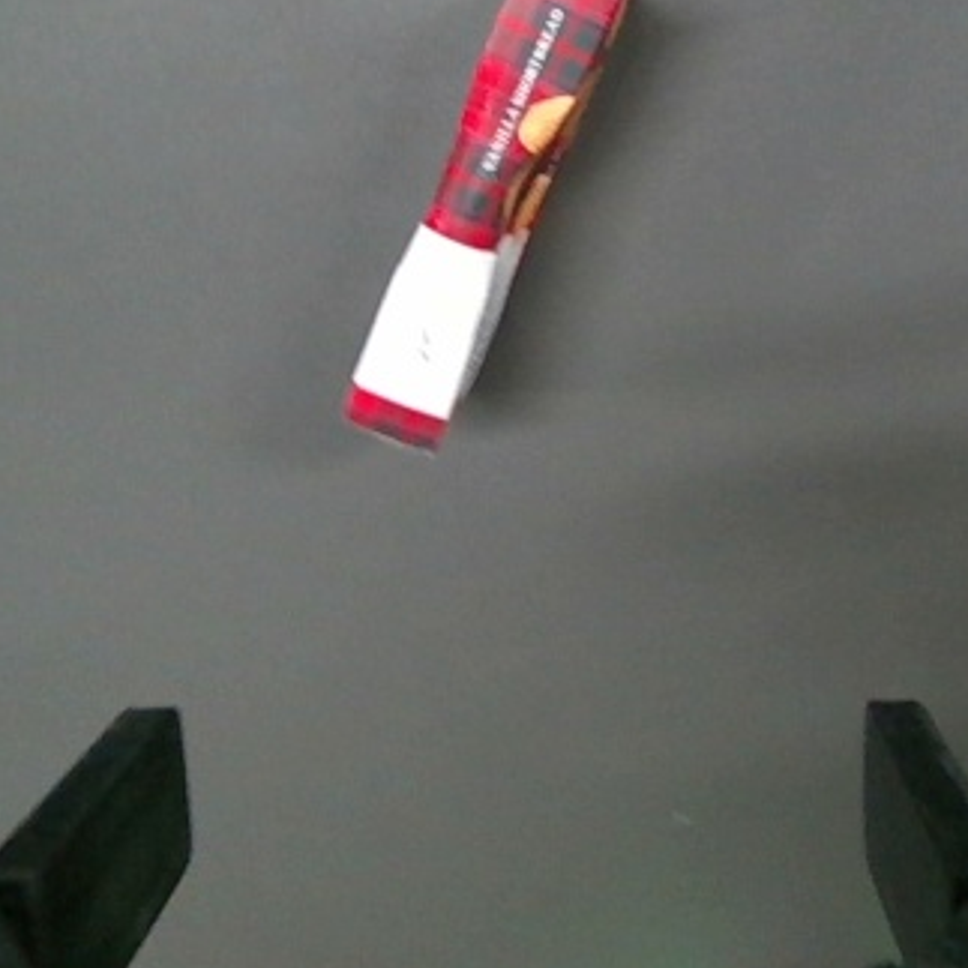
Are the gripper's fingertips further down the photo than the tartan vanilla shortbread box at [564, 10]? Yes.
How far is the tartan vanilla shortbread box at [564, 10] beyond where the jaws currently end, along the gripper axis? 0.303 m.
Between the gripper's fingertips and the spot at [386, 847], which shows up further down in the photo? The spot at [386, 847].
